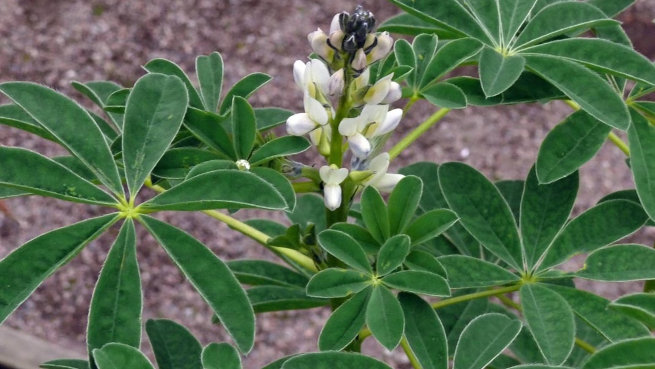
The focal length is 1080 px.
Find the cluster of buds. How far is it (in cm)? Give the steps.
Pixel: (351, 93)
Edge pixels: (339, 205), (343, 12)
Apparent span = sqrt((343 - 339)^2 + (205 - 12)^2) = 193 px
Real span: about 6.1 cm
Distance from the camera = focal length * real span / apparent span = 1080 * 6.1 / 193 = 34.1 cm
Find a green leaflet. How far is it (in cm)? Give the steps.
Pixel: (116, 296)
Edge pixels: (91, 362), (130, 219)
Apparent span = sqrt((130 - 91)^2 + (362 - 219)^2) = 148 px
Real span: about 4.6 cm
Distance from the camera = focal length * real span / apparent span = 1080 * 4.6 / 148 = 33.6 cm
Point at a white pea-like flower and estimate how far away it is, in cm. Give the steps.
Pixel: (332, 184)
Edge pixels: (332, 164), (332, 209)
Apparent span = 209 - 164 = 45 px
Real span: about 1.5 cm
Distance from the camera = focal length * real span / apparent span = 1080 * 1.5 / 45 = 36.0 cm
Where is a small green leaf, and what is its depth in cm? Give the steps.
Pixel: (218, 193)
Edge pixels: (140, 205), (277, 191)
Apparent span = sqrt((277 - 140)^2 + (205 - 191)^2) = 138 px
Real span: about 4.2 cm
Distance from the camera = focal length * real span / apparent span = 1080 * 4.2 / 138 = 32.9 cm
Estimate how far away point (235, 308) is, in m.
0.33
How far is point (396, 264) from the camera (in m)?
0.35
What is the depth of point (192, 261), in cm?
33.7
